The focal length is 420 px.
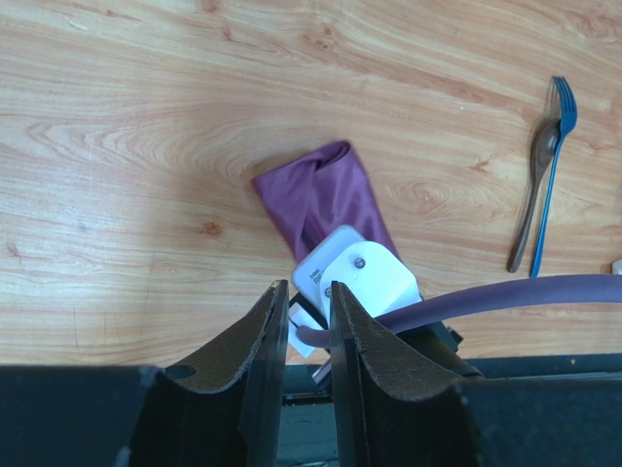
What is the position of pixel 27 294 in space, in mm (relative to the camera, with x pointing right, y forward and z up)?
(-196, 287, -42)

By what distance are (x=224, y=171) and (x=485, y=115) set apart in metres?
0.254

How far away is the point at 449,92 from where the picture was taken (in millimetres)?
380

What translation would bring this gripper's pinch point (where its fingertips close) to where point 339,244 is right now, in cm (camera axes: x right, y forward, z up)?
(1.5, 5.8, 1.5)

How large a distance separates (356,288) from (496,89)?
29.6cm

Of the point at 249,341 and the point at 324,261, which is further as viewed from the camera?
the point at 324,261

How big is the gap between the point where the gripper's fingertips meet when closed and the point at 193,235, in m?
0.195

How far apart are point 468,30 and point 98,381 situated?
16.64 inches

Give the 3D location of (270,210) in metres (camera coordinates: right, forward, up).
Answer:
(-0.032, 0.328, 0.018)

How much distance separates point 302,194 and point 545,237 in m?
0.301

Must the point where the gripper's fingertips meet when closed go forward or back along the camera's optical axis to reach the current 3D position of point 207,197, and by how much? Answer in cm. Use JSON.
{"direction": "forward", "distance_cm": 17.1}

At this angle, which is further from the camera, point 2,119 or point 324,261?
point 2,119

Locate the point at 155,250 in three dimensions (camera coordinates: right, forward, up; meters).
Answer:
(-0.116, 0.313, -0.013)

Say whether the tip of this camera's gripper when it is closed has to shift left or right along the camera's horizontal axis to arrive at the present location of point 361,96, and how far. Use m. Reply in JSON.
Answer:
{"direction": "right", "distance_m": 0.043}

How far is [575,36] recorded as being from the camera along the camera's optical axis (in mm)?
421

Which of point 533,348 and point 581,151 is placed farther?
point 533,348

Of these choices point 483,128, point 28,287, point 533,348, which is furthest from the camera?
point 533,348

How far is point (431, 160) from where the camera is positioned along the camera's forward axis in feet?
1.271

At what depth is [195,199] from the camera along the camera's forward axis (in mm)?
317

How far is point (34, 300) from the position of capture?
0.290 m

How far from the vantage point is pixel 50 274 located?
0.951ft

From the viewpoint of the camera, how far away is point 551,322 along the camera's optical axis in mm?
498

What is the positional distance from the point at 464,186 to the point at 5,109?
0.371m

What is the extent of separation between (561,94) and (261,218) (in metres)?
0.327

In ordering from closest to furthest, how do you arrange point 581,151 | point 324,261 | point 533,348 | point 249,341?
point 249,341, point 324,261, point 581,151, point 533,348

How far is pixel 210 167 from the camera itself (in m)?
0.316

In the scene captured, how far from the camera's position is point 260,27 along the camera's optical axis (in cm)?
30.8
